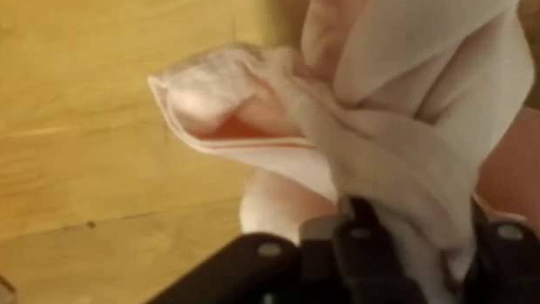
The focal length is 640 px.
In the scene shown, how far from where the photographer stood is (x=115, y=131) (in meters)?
0.33

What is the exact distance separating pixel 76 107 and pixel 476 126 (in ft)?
0.73

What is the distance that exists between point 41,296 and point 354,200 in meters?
0.36

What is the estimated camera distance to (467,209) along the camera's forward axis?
0.14 metres

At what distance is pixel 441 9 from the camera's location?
14.8 centimetres

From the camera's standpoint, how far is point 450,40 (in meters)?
0.15

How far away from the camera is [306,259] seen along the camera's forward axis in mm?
127

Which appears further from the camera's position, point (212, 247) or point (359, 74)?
point (212, 247)

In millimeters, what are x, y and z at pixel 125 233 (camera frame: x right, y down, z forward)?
(-85, 48, 385)

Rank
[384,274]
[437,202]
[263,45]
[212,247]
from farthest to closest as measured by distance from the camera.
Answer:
[212,247]
[263,45]
[437,202]
[384,274]

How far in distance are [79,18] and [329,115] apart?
0.561 ft

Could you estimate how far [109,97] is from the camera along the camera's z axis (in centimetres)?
31.7

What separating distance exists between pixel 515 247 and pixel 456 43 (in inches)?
2.04

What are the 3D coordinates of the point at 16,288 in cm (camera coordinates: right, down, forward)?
(-17.1, 9.2, 44.5)

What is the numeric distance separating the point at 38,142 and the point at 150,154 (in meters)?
0.06

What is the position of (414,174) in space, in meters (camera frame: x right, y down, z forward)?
(0.033, 0.005, 0.146)

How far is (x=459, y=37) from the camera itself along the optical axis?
150 mm

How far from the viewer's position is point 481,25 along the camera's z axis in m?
0.15

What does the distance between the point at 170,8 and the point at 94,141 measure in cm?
9.7

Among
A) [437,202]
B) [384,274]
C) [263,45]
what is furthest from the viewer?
[263,45]

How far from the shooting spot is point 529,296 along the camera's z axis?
0.10 metres

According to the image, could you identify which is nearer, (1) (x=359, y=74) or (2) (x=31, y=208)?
(1) (x=359, y=74)
